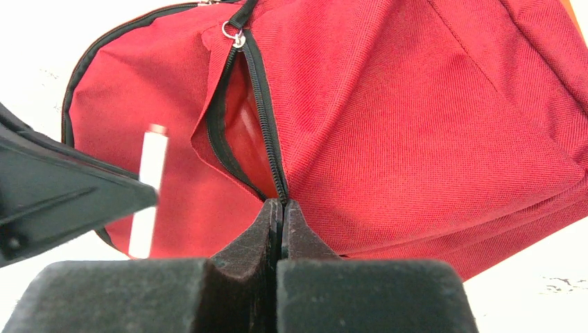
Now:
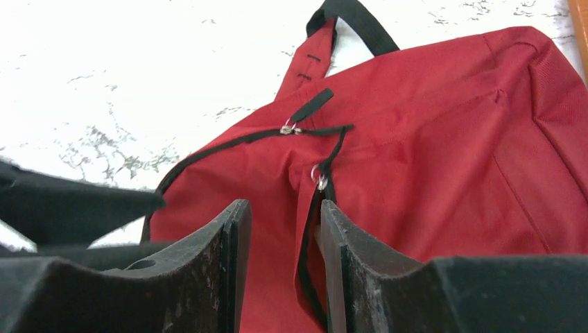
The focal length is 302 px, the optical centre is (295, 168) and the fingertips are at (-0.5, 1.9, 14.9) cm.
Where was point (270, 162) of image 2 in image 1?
[186, 29]
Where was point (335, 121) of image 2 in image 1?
out of view
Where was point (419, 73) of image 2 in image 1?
out of view
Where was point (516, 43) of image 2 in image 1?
out of view
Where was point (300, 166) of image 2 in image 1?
[214, 27]
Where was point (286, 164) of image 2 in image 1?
[200, 28]
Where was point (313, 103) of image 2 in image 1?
out of view
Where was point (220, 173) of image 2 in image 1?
[136, 49]
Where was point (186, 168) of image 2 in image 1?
[100, 50]
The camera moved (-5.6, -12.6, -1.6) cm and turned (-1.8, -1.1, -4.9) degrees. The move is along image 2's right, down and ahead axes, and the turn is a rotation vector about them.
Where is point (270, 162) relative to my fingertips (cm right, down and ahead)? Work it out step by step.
Same point in image 1: (186, 29)
Lens distortion: small
Without the rotation = (186, 29) rotated by (1.8, 1.1, 4.9) degrees = (204, 10)
Parallax in y = 10 - 162 = -152 px
Pixels from centre = 10 - 168 = -158 px
Depth = (focal length * move down - pixels from centre * move ahead) / parallax = (302 * (-12.6) - (-158) * (-1.6)) / (-152) = (-3805.2 - 252.8) / (-152) = -4058 / (-152) = 26.7 cm
Right of the camera = (x - centre x) * depth / focal length = (270 - 295) * 26.7 / 302 = -2.2 cm
Down from the camera = (y - centre y) * depth / focal length = (162 - 168) * 26.7 / 302 = -0.5 cm
From the fingertips = (right, down, depth) - fingertips = (-2.2, -0.5, 26.7) - (-0.5, 1.9, 14.9) = (-1.7, -2.4, 11.8) cm
Would the fingertips close on that exact spot? no
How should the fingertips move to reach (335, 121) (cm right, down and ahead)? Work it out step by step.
Same point in image 1: out of view, so can't triangulate
Depth by eye ≈ 28.1 cm
Right of the camera = (x - centre x) * depth / focal length = (335 - 295) * 28.1 / 302 = 3.7 cm
Down from the camera = (y - centre y) * depth / focal length = (121 - 168) * 28.1 / 302 = -4.4 cm
From the fingertips = (right, down, depth) - fingertips = (3.7, -4.4, 28.1) - (-0.5, 1.9, 14.9) = (4.2, -6.3, 13.2) cm
Would the fingertips close on that exact spot? no
